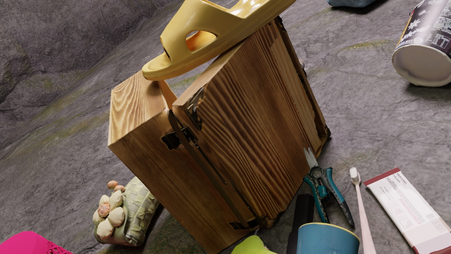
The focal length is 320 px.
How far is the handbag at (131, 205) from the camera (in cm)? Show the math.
Endpoints: (134, 176), (134, 246)
Physical size ≈ 14.9 cm
Apparent size = 246 - 176 = 70 px
Distance = focal length × physical size / apparent size = 320 × 14.9 / 70 = 68.1 cm
